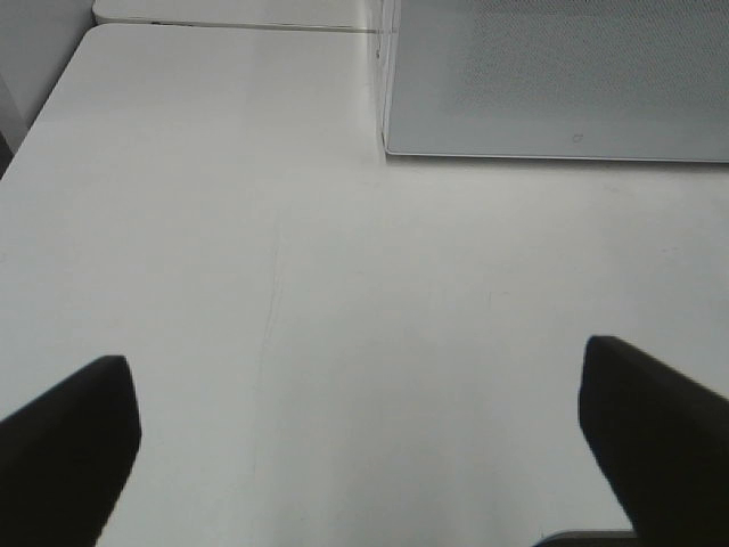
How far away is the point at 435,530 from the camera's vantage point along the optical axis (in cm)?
33.0

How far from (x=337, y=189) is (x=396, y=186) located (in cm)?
5.5

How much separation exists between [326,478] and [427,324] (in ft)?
0.44

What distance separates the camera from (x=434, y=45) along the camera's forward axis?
447 mm

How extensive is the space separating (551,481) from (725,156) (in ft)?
1.22

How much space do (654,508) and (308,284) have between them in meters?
0.36

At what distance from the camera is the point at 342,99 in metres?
0.61

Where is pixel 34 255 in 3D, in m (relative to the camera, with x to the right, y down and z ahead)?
(-0.262, 0.006, 0.454)

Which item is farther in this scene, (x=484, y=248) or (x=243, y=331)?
(x=484, y=248)

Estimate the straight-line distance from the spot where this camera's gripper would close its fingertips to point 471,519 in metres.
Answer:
0.26

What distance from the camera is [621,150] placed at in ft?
1.74

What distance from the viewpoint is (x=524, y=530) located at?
0.33 meters

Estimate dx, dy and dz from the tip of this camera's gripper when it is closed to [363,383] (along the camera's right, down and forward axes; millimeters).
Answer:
(1, 62, 269)

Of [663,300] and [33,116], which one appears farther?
[33,116]

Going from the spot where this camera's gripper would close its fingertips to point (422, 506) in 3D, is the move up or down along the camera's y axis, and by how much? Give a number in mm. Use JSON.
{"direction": "down", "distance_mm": 122}

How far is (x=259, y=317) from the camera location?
42.2cm

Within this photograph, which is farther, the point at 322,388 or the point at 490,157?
the point at 490,157

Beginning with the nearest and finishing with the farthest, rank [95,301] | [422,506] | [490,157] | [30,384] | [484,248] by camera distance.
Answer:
[422,506], [30,384], [95,301], [484,248], [490,157]

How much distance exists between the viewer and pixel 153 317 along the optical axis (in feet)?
1.38

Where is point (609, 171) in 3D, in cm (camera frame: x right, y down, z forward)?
(23.7, -7.4, 54.2)

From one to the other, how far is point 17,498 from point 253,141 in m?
0.50

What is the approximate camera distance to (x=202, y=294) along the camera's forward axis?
1.424 ft

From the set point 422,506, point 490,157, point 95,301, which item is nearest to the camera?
point 422,506

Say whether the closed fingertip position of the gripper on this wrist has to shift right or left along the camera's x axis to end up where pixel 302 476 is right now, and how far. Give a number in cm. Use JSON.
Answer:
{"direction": "left", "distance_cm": 3.7}

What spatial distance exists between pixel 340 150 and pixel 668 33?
0.957ft

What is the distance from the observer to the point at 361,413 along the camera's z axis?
376 mm

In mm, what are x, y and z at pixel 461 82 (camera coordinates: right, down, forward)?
(83, -139, 474)
